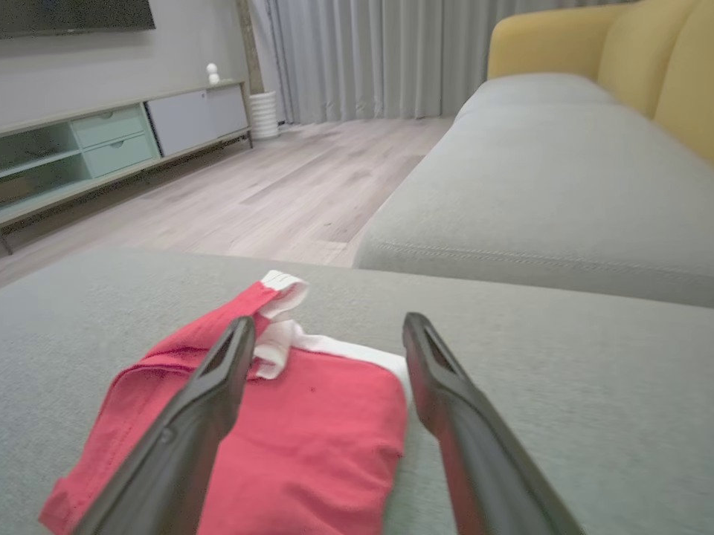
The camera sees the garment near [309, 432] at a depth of 16.2 cm.
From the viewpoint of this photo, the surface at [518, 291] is 34.0 cm away.
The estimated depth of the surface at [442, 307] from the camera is 31.3 cm.
